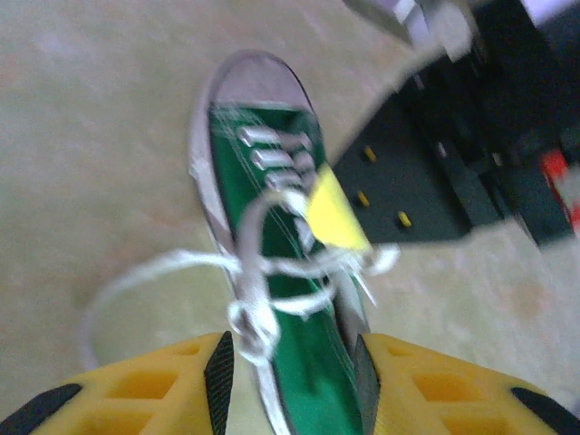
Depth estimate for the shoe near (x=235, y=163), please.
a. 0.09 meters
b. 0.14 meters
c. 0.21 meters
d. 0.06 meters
c
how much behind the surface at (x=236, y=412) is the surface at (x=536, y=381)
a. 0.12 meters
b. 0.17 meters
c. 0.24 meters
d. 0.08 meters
a
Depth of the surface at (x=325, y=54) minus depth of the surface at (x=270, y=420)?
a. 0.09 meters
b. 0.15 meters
b
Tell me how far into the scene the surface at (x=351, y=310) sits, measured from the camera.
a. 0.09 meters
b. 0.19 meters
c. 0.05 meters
b
